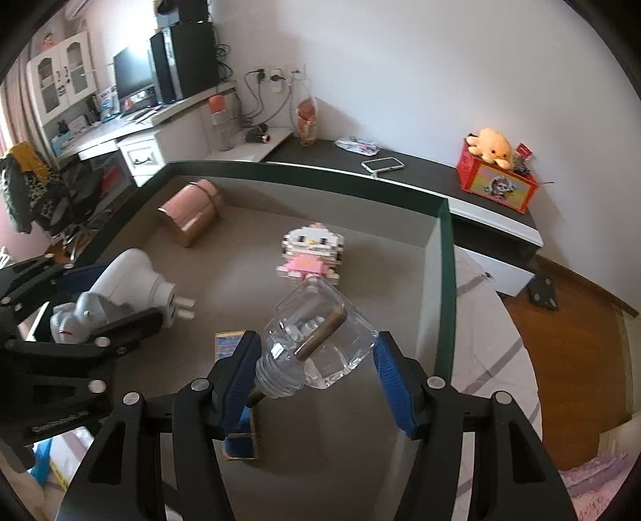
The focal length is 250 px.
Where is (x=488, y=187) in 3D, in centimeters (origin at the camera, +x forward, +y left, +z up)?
(73.4, -66.2, 33.5)

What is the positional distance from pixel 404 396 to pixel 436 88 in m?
1.079

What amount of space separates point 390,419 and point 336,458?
38mm

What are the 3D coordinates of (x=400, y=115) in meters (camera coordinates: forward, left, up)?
(0.828, -0.355, 0.663)

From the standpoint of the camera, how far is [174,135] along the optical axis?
2.354 feet

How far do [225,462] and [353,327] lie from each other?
10.9cm

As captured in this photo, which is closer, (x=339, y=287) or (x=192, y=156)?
(x=339, y=287)

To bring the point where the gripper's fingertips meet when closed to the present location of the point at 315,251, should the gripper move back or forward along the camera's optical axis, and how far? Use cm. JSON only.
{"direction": "forward", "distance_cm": 3.8}

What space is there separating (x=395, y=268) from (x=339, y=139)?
102.9cm

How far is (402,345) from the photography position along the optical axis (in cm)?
14.8

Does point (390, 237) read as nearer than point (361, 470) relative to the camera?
No

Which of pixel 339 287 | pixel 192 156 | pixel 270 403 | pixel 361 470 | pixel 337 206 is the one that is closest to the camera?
pixel 361 470

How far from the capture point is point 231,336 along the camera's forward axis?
0.141m

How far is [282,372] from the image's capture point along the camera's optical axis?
10.4 centimetres

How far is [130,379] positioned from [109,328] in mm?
71

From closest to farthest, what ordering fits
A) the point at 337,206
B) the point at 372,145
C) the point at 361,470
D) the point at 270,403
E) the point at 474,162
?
the point at 361,470 < the point at 270,403 < the point at 337,206 < the point at 474,162 < the point at 372,145

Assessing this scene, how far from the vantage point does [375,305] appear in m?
0.168

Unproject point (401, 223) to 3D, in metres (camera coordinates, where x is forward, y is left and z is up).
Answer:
(0.188, -0.070, 0.041)

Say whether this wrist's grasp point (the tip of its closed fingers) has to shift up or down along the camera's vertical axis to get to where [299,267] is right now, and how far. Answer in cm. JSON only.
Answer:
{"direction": "up", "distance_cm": 4.1}

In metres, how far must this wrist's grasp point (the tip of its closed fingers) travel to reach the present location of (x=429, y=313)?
0.072

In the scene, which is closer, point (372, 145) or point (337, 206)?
point (337, 206)

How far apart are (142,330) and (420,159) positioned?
112.4cm

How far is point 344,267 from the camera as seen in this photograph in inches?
7.41

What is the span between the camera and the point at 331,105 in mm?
886

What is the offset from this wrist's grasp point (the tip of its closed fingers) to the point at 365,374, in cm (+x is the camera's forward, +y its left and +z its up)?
(1.0, -2.9, -2.4)

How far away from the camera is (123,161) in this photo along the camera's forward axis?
61.54 inches

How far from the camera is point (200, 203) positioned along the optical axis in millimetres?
195
